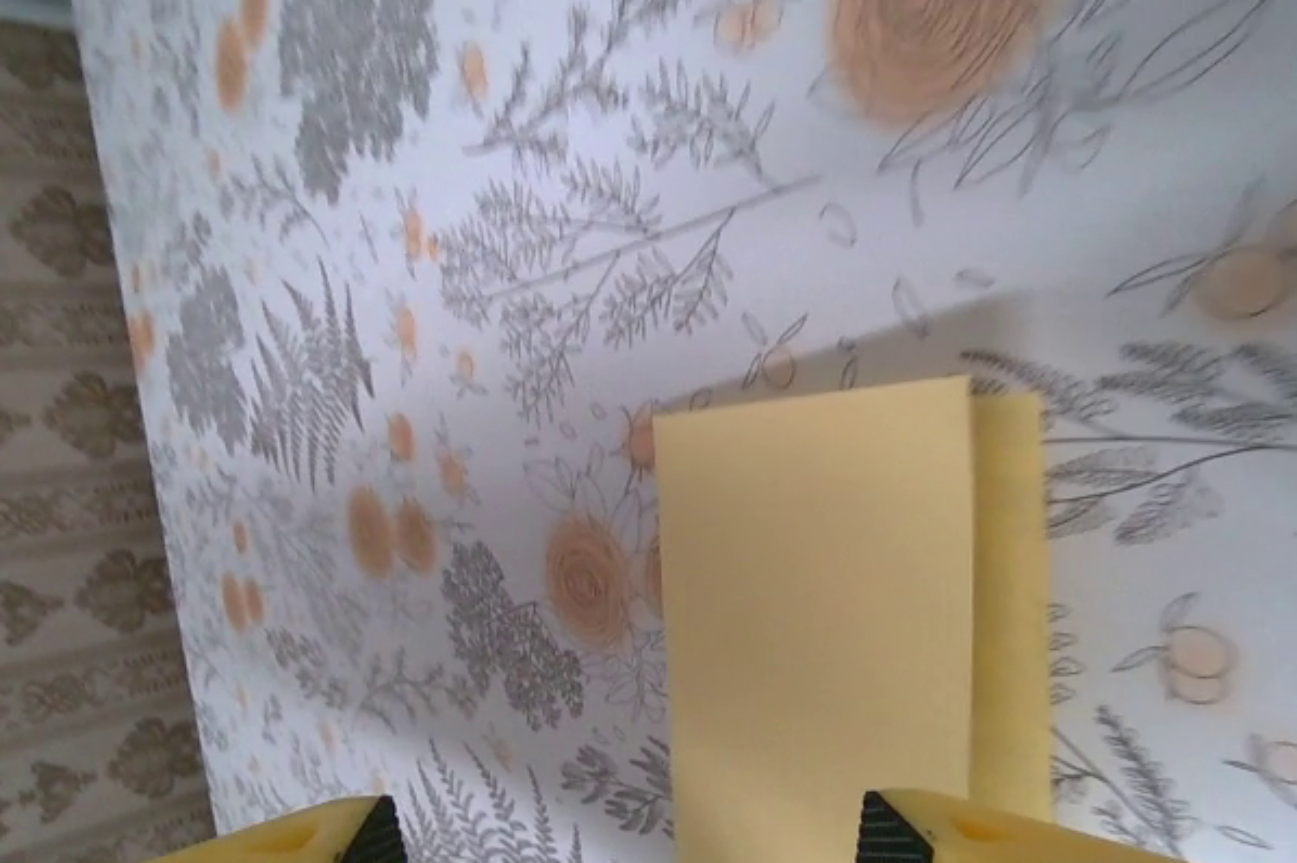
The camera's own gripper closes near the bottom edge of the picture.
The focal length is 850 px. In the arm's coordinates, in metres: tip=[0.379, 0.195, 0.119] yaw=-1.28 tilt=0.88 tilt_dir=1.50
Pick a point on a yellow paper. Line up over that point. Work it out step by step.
Yellow paper: at (816, 514)
Where the gripper would land: (1034, 632)
Offset right in the picture ≈ -0.042 m
Offset up in the picture ≈ 0.019 m
Picture right, in the arm's axes = (cos(yaw), sin(yaw)) = (cos(-1.28), sin(-1.28)) = (0.287, -0.958)
Picture up, in the arm's axes = (-sin(yaw), cos(yaw)) = (0.958, 0.287)
Move = offset right * picture right + offset up * picture up = -0.042 * (0.287, -0.958) + 0.019 * (0.958, 0.287) = (0.006, 0.046) m
Goal = tip + move = (0.379, 0.195) + (0.006, 0.046) = (0.385, 0.241) m
Length of the move = sqrt(0.006^2 + 0.046^2) = 0.046 m
Lined up to begin with (within 0.02 m)? 0.046 >= 0.02, so no
